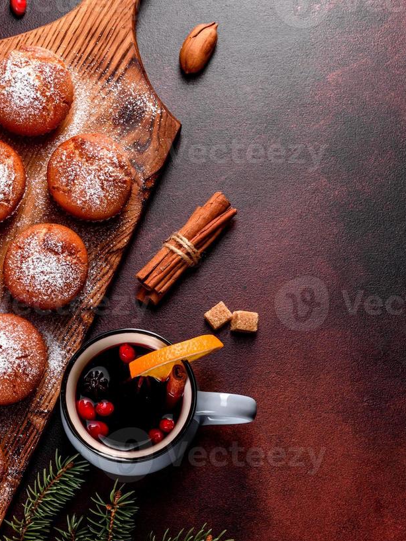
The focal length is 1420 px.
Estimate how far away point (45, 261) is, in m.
0.94
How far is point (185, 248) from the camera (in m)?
0.96
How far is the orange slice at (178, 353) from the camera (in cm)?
86.3
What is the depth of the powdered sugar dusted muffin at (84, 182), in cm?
93.9
